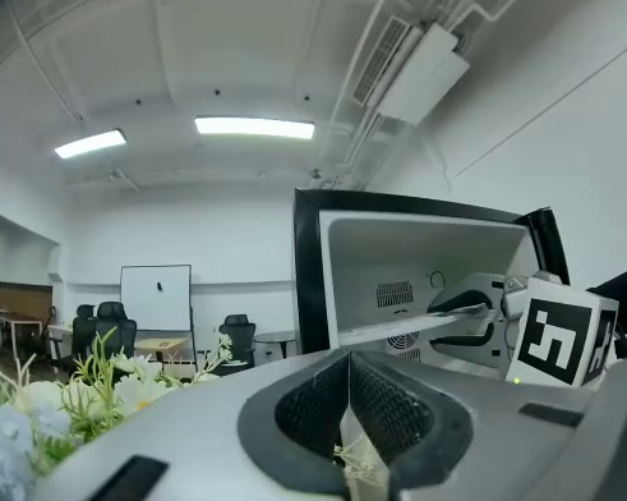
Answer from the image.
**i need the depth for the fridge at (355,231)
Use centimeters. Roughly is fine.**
20

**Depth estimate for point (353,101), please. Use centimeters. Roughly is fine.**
202

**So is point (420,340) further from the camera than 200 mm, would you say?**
Yes.

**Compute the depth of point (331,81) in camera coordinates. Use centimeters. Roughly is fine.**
181

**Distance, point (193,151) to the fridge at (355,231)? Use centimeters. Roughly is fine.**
330

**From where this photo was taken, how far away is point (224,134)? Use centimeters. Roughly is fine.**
238

